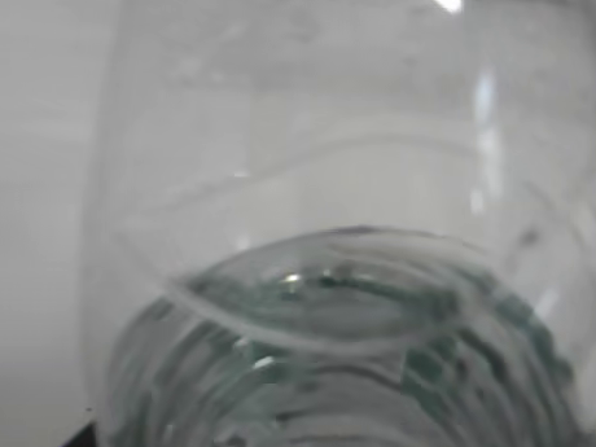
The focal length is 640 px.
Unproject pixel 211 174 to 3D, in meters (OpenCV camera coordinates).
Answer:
(-0.038, -0.022, 0.285)

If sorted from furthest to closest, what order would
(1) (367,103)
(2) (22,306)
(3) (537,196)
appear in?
(1) (367,103) > (3) (537,196) > (2) (22,306)

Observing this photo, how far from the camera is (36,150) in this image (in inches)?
12.11

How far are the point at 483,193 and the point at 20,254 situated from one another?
0.192m

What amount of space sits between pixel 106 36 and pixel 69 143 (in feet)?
0.476

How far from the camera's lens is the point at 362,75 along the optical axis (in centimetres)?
37.0

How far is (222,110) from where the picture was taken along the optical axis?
33.2 cm

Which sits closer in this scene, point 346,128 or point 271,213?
point 271,213

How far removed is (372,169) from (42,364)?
0.161m

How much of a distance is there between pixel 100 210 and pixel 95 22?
23.9 cm

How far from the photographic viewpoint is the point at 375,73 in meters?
0.374

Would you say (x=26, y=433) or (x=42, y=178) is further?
(x=42, y=178)

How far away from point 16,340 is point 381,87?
23.4cm

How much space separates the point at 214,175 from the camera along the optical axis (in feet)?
0.931

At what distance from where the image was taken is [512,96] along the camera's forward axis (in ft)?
1.184

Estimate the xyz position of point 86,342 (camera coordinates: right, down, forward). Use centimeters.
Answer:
(-6.9, 3.9, 21.0)

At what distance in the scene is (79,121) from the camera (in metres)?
0.334

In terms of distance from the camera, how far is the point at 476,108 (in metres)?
0.347

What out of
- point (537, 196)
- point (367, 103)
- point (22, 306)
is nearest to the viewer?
point (22, 306)

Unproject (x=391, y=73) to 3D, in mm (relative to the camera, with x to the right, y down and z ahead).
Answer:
(56, -89, 375)

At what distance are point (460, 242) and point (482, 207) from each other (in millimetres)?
29

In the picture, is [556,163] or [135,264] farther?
[556,163]

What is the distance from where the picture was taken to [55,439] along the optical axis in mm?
182
